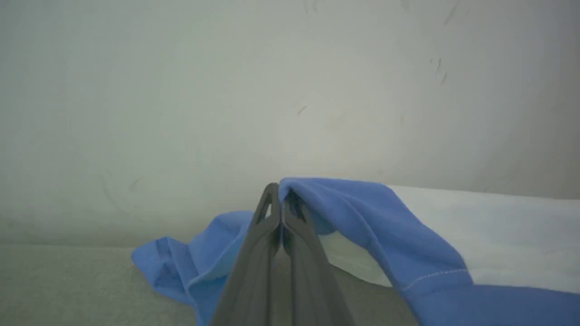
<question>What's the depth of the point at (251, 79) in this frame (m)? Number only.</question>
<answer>0.250</answer>
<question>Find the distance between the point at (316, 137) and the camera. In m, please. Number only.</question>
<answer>0.297</answer>
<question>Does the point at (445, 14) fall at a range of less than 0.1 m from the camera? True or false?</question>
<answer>False.</answer>
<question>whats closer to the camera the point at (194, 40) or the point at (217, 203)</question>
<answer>point at (194, 40)</answer>
